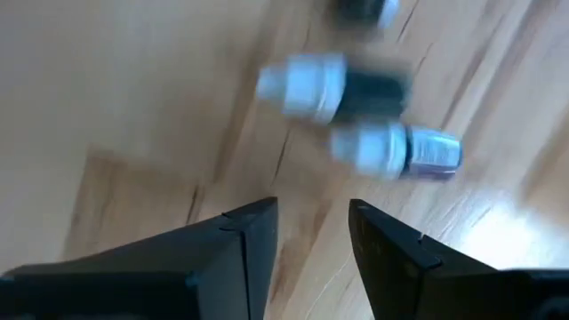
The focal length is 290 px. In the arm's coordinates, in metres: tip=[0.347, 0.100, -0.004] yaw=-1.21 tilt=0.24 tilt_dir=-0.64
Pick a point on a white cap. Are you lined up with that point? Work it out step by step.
White cap: pixel (368, 145)
Where the gripper would land: (314, 206)
Error right in the picture ≈ 0.013 m
Error up in the picture ≈ 0.026 m
Picture right, in the arm's axes = (cos(yaw), sin(yaw)) = (cos(-1.21), sin(-1.21)) = (0.353, -0.936)
Picture up, in the arm's axes = (-sin(yaw), cos(yaw)) = (0.936, 0.353)
Move = error right × picture right + error up × picture up = 0.013 × (0.353, -0.936) + 0.026 × (0.936, 0.353) = (0.029, -0.003) m
Target = tip + move = (0.347, 0.100) + (0.029, -0.003) = (0.376, 0.097) m
Length of the move = √(0.029² + (-0.003)²) = 0.029 m
Lined up (within 0.02 m)? 0.029 ≥ 0.02, so no
